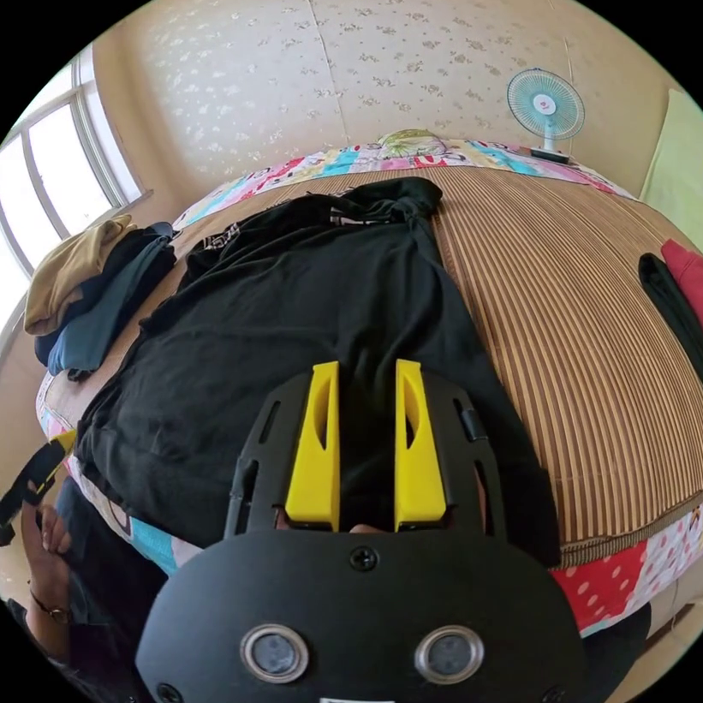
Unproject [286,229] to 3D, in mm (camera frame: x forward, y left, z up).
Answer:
(338, 100, 189)

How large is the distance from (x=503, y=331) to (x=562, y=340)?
5.9cm

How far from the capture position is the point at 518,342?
174mm

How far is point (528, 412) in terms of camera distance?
13.8cm

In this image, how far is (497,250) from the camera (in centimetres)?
26.0

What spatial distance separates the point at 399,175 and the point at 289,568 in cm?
77.0

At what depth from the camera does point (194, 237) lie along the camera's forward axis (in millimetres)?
627

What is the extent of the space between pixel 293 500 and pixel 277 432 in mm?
27

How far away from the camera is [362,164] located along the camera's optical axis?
0.777 metres

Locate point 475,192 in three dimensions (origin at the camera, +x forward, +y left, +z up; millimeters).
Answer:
(409, -257, 345)

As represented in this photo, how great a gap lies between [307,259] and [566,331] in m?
0.299

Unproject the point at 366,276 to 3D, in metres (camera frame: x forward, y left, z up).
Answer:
(0.245, -0.016, 0.079)

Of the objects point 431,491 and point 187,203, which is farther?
point 187,203

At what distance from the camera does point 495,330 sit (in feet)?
0.612

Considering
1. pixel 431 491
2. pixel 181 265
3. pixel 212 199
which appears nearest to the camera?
pixel 431 491

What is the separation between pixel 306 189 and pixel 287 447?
756mm

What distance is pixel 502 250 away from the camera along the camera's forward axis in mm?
259

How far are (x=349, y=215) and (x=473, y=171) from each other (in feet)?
1.665

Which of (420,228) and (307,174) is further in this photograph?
(307,174)

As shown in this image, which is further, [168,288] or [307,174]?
[307,174]

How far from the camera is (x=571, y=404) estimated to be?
5.09 inches

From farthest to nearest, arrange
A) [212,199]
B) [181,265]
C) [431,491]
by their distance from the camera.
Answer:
[212,199] > [181,265] > [431,491]

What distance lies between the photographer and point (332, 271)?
0.266 metres
